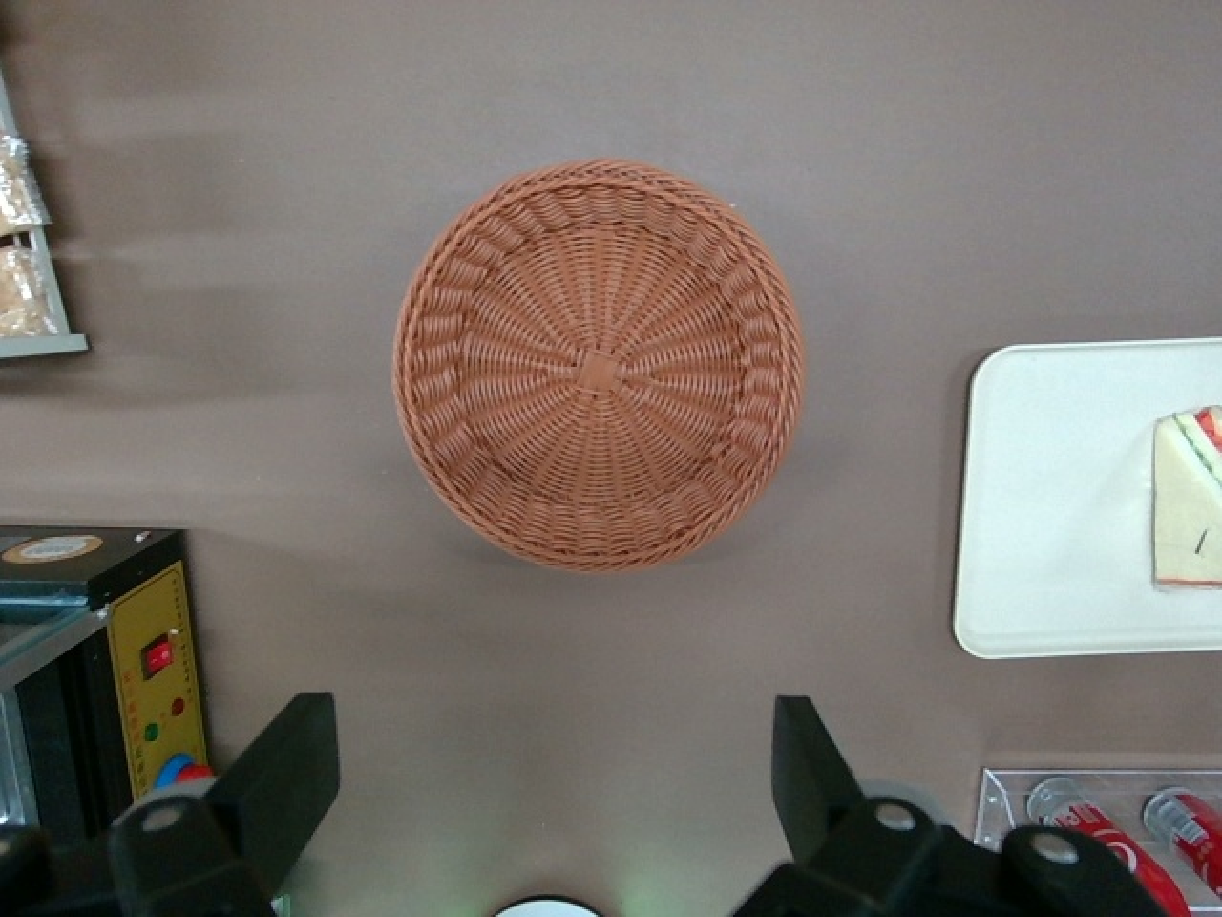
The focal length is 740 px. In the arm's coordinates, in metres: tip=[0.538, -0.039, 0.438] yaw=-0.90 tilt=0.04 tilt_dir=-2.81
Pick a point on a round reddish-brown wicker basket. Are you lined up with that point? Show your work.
Round reddish-brown wicker basket: pixel (600, 342)
Where the gripper would land: (604, 425)
Error right in the picture: about -0.002 m
Error up in the picture: about 0.063 m
Picture right, in the arm's axes = (cos(yaw), sin(yaw)) = (cos(-0.90), sin(-0.90)) = (0.622, -0.783)
Picture up, in the arm's axes = (-sin(yaw), cos(yaw)) = (0.783, 0.622)
Move = error right * picture right + error up * picture up = -0.002 * (0.622, -0.783) + 0.063 * (0.783, 0.622) = (0.048, 0.041) m
Goal = tip + move = (0.538, -0.039) + (0.048, 0.041) = (0.586, 0.002) m
Length of the move = sqrt(0.048^2 + 0.041^2) = 0.063 m
Lined up (within 0.02 m)? 0.063 >= 0.02, so no
